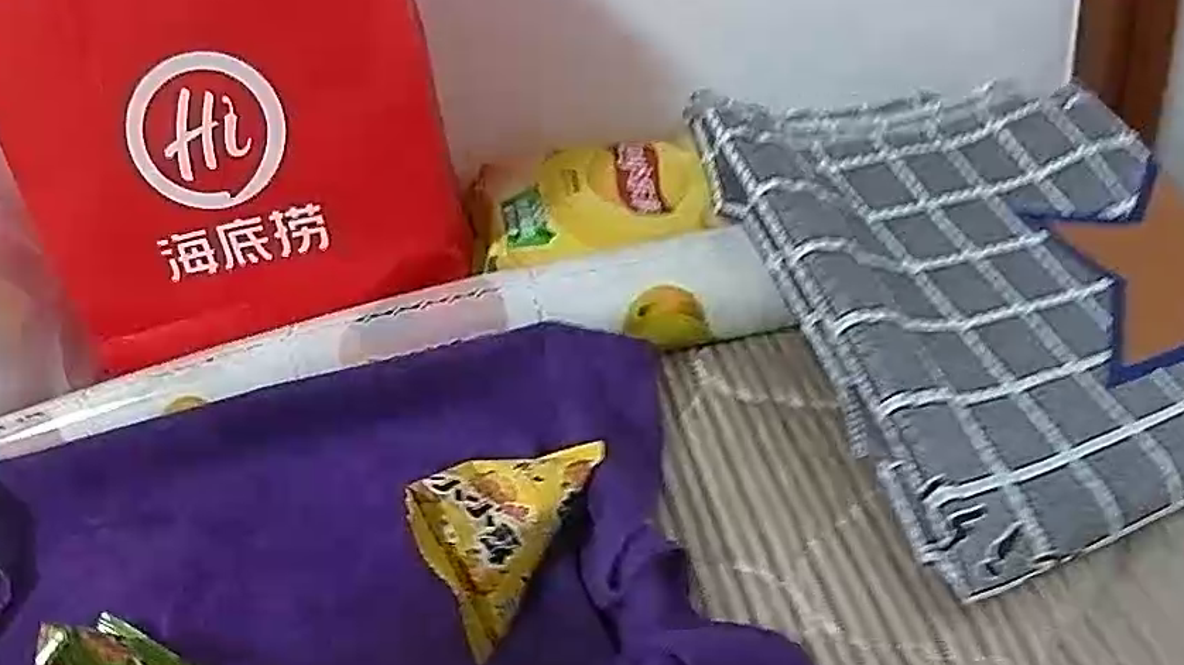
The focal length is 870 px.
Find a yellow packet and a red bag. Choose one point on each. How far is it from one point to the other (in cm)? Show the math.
Yellow packet: pixel (485, 518), depth ≈ 30.7 cm
Red bag: pixel (202, 78), depth ≈ 34.5 cm
Difference in the image plane ≈ 25.0 cm
Depth difference = 34.5 − 30.7 = 3.8 cm
Total distance = √(difference in the image plane² + depth difference²) = √(25.0² + 3.8²) = 25.3 cm
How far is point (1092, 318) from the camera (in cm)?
39.0
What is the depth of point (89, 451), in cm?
38.6
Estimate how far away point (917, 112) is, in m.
0.491
